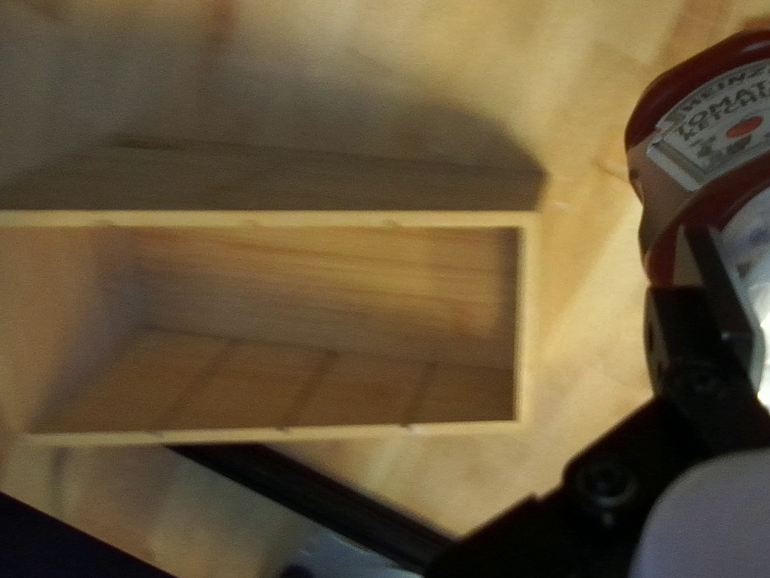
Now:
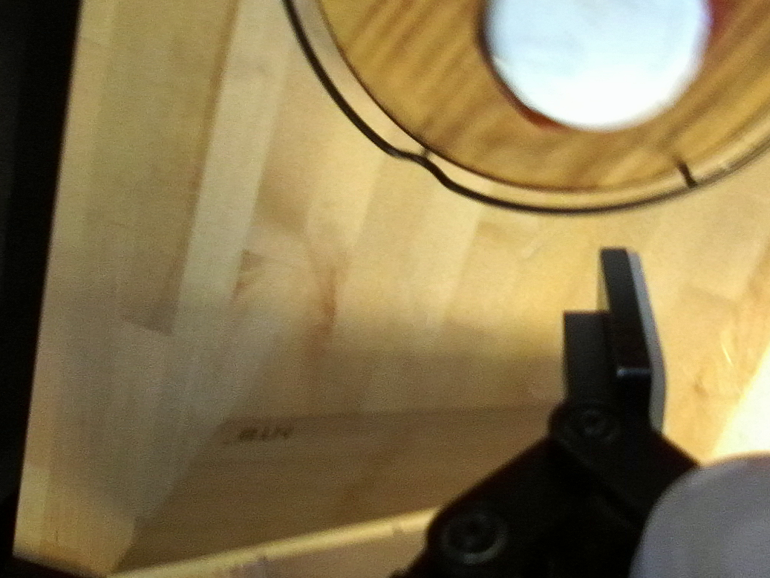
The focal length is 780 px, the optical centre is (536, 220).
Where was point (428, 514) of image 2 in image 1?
[286, 216]
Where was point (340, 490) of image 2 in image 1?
[202, 186]
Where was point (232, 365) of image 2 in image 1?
[122, 68]
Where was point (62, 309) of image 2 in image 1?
out of view
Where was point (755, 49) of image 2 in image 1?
out of view
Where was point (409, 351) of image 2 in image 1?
[304, 76]
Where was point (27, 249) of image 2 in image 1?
out of view
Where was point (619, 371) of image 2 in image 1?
on the gripper
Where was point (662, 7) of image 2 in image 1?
out of view
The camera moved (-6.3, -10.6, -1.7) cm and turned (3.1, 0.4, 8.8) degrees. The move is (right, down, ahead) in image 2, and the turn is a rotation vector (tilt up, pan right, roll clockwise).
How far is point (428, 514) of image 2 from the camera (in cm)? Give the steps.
In image 1: (286, 216)
Lens distortion: small
Corrected for the turn = (286, 216) rotated by (-3.1, -0.4, -8.8) degrees = (285, 297)
Parallax in y = 297 - 514 = -217 px
Pixels from centre = 297 - 220 = 77 px
Depth = (focal length × move down - pixels from centre × move ahead) / parallax = (780 × (-10.6) - 77 × (-1.7)) / (-217) = (-8268 - (-130.9)) / (-217) = -8137.1 / (-217) = 37.5 cm
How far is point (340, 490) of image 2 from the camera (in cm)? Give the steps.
In image 1: (202, 186)
Lens distortion: small
Corrected for the turn = (202, 186) rotated by (-3.1, -0.4, -8.8) degrees = (197, 280)
Parallax in y = 280 - 490 = -210 px
Pixels from centre = 280 - 220 = 60 px
Depth = (focal length × move down - pixels from centre × move ahead) / parallax = (780 × (-10.6) - 60 × (-1.7)) / (-210) = (-8268 - (-102)) / (-210) = -8166 / (-210) = 38.9 cm
